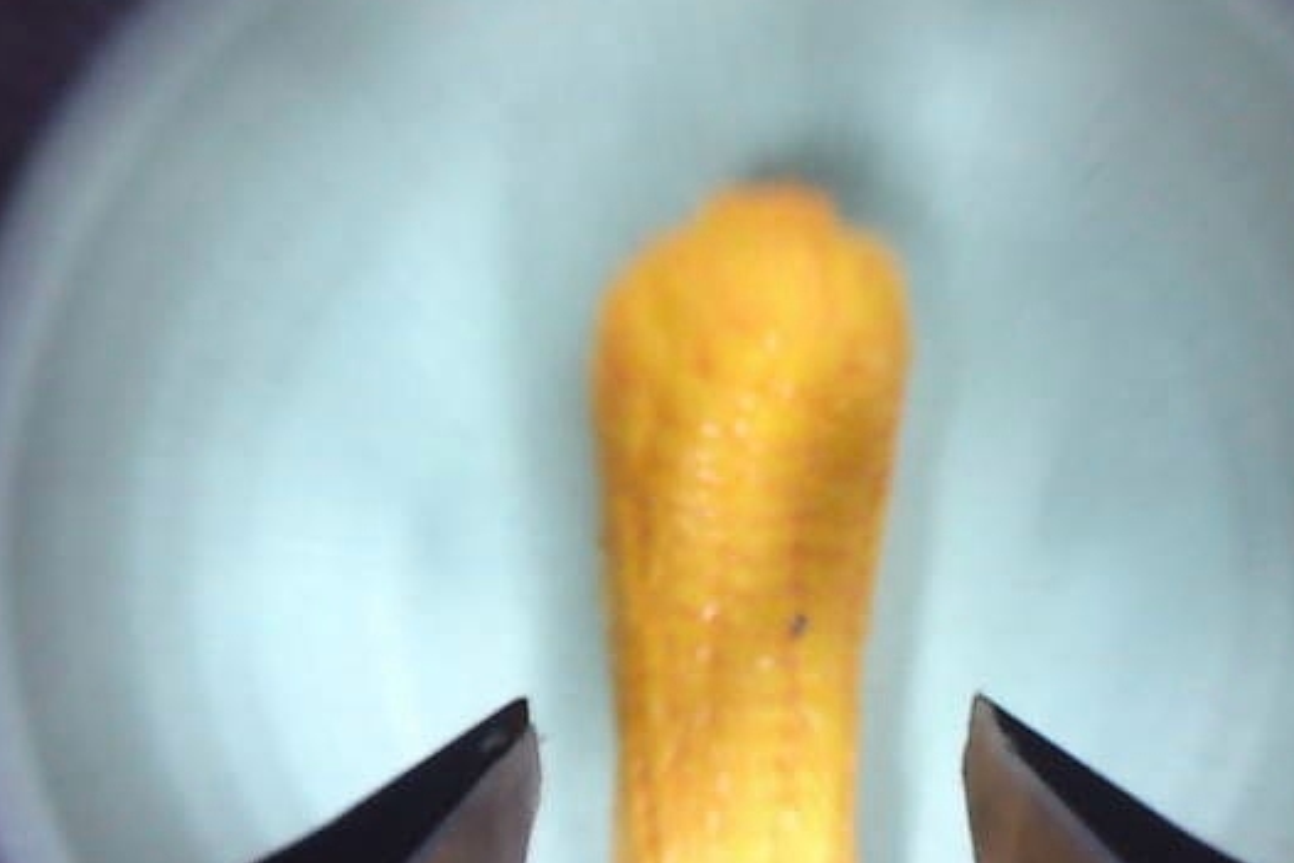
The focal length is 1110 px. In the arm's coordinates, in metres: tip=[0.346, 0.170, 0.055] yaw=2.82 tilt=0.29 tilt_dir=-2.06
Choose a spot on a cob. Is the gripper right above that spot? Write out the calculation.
Cob: pixel (749, 665)
Going straight down, the gripper lands at: (751, 715)
Error right in the image ≈ 0.000 m
Error up in the image ≈ 0.007 m
Image right, in the arm's axes = (cos(yaw), sin(yaw)) = (cos(2.82), sin(2.82)) = (-0.949, 0.316)
Image up, in the arm's axes = (-sin(yaw), cos(yaw)) = (-0.316, -0.949)
Move = error right · image right + error up · image up = 0.000 · (-0.949, 0.316) + 0.007 · (-0.316, -0.949) = (-0.002, -0.007) m
Target = tip + move = (0.346, 0.170) + (-0.002, -0.007) = (0.344, 0.163) m
Distance to move = √((-0.002)² + (-0.007)²) = 0.007 m
Lined up (within 0.02 m)? 0.007 < 0.02, so yes
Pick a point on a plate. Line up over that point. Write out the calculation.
Plate: pixel (242, 470)
Going straight down, the gripper lands at: (751, 715)
Error right in the image ≈ -0.073 m
Error up in the image ≈ 0.028 m
Image right, in the arm's axes = (cos(yaw), sin(yaw)) = (cos(2.82), sin(2.82)) = (-0.949, 0.316)
Image up, in the arm's axes = (-sin(yaw), cos(yaw)) = (-0.316, -0.949)
Move = error right · image right + error up · image up = -0.073 · (-0.949, 0.316) + 0.028 · (-0.316, -0.949) = (0.060, -0.050) m
Target = tip + move = (0.346, 0.170) + (0.060, -0.050) = (0.406, 0.120) m
Distance to move = √(0.060² + (-0.050)²) = 0.078 m
Lined up already (within 0.02 m)? 0.078 ≥ 0.02, so no
